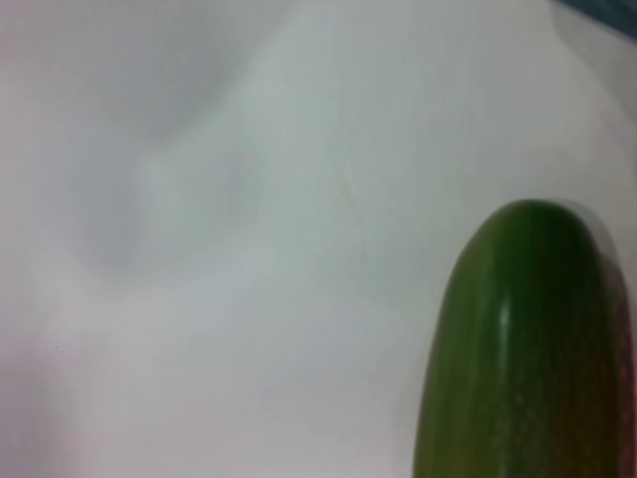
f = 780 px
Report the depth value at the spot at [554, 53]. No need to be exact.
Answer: 24 cm, roughly.
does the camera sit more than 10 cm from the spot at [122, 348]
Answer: yes
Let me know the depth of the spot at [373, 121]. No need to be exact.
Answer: The depth is 25 cm.
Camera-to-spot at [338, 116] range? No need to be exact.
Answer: About 26 cm from the camera.
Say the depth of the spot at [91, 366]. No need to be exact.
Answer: 28 cm, roughly.
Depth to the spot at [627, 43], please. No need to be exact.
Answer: It's roughly 23 cm from the lens.
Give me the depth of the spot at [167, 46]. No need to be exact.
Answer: 28 cm or so.
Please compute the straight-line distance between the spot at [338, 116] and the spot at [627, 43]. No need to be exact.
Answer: Estimated: 9 cm.
